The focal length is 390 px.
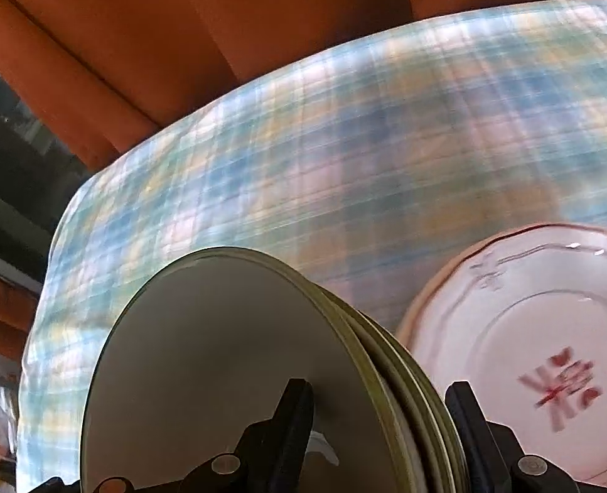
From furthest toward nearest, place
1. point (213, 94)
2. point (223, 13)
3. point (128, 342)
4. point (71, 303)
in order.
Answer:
point (213, 94) > point (71, 303) > point (223, 13) > point (128, 342)

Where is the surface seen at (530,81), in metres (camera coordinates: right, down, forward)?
(0.214, -0.173, 0.314)

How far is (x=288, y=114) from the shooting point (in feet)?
1.45

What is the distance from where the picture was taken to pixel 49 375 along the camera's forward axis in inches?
17.09

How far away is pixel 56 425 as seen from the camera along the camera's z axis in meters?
0.38

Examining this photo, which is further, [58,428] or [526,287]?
[58,428]

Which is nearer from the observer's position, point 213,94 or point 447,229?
point 447,229

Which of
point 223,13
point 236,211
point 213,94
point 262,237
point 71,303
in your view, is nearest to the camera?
point 262,237

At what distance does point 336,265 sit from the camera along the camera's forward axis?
11.88 inches

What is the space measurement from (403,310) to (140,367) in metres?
0.18

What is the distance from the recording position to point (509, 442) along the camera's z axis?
0.239 ft

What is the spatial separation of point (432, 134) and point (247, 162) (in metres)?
0.20

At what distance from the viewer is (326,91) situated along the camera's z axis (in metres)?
0.43

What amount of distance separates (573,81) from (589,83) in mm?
18

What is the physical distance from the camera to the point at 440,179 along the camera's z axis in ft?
0.98

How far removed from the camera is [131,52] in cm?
45.8

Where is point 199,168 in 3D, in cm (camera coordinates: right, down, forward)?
(-13.1, -9.8, 46.7)

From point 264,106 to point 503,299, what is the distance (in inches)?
15.26

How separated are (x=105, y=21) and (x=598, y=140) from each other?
57.6 centimetres

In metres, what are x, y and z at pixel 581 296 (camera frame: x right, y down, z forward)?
(0.158, 0.025, 0.179)

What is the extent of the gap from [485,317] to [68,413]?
1.518 feet

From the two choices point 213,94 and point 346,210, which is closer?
point 346,210

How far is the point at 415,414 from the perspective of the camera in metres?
0.08
